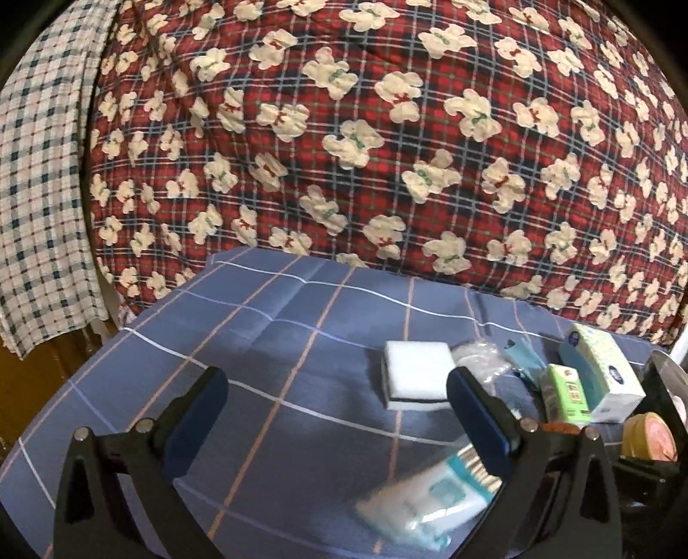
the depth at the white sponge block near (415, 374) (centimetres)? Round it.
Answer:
18 centimetres
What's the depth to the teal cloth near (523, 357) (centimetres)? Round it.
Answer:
24 centimetres
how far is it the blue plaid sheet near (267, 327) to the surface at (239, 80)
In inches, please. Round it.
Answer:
14 inches
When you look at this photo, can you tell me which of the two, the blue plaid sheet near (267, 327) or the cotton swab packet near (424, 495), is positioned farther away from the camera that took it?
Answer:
the blue plaid sheet
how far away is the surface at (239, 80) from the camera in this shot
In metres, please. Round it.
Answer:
0.27 metres
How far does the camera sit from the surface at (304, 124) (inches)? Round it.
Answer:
12 inches
